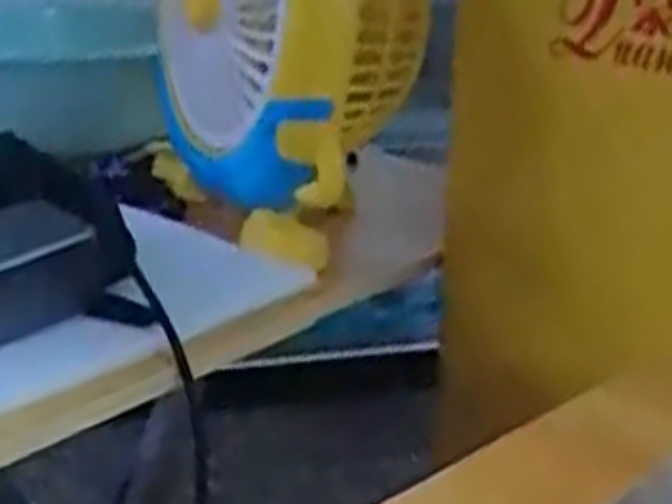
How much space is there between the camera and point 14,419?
552 millimetres

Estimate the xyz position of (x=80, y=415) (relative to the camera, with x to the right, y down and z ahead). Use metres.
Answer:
(-0.123, 0.079, 0.595)

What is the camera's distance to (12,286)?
632mm

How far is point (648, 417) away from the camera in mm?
565

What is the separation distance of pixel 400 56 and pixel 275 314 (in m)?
0.181

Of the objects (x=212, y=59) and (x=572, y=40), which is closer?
(x=572, y=40)

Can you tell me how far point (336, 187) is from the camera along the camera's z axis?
75.2 cm

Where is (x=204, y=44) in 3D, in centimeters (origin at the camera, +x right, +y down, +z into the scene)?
(-8.3, -13.1, 77.5)

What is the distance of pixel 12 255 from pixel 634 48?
0.334 meters

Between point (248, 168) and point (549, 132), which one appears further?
point (248, 168)

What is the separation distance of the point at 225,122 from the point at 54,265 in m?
0.178

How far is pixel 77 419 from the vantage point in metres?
0.594

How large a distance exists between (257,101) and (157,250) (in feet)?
0.391

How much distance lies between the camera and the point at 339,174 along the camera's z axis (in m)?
0.752

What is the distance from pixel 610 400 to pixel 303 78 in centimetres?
27.9

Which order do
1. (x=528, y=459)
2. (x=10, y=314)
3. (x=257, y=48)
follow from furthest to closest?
(x=257, y=48) > (x=10, y=314) > (x=528, y=459)

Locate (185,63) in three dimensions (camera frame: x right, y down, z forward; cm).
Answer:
(-9.6, -12.1, 78.8)

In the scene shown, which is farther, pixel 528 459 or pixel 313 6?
pixel 313 6

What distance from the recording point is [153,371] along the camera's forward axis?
2.094ft

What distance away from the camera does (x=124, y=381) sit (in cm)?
62.3

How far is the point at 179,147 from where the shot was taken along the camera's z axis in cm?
87.2

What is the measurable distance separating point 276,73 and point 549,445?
30.0cm

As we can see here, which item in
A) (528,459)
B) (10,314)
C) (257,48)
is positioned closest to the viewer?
(528,459)
